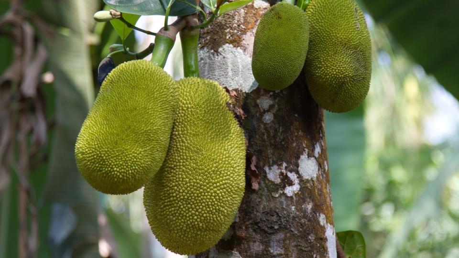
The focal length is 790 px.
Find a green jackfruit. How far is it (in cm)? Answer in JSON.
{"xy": [198, 171], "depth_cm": 142.8}
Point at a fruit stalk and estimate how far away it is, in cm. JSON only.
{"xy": [190, 47], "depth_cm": 163.7}
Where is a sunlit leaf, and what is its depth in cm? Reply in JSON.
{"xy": [123, 26], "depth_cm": 167.6}
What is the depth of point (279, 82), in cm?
151.2
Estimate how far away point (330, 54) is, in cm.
158.7
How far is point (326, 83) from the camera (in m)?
1.58
